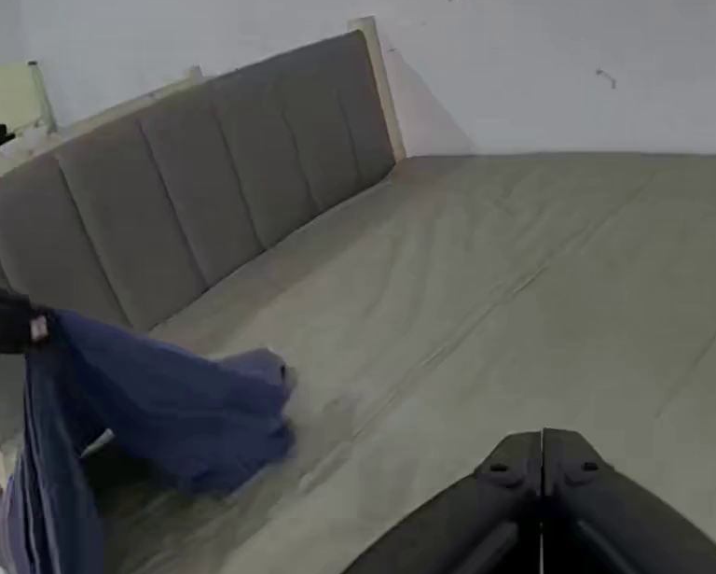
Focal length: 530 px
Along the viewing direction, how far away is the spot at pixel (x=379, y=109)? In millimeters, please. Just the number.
1297
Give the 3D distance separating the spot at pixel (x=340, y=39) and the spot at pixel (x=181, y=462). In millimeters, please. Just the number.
994
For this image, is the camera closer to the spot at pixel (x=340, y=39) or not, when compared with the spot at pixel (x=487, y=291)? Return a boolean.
False
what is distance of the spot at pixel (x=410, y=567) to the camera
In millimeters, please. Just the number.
71
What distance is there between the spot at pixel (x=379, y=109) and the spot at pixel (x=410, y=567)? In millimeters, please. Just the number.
1318
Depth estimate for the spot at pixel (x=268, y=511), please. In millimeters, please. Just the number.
511
